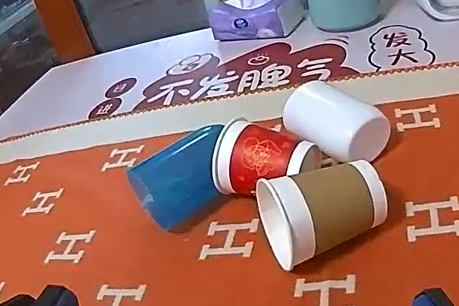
The white cup at (347, 129), as compared with the purple tissue box at (271, 20), is found further to the right in the image.
Vertical direction in the photo, the white cup at (347, 129) to the blue plastic cup at (171, 184): down.
To reach the blue plastic cup at (171, 184), the red paper cup at (251, 153) would have to move horizontally in the image, toward the left.
Looking at the image, the blue plastic cup at (171, 184) is positioned relative to the purple tissue box at (271, 20) in this vertical direction: down.
Compared with the red paper cup at (251, 153), the purple tissue box at (271, 20) is, in distance from the camera, farther.
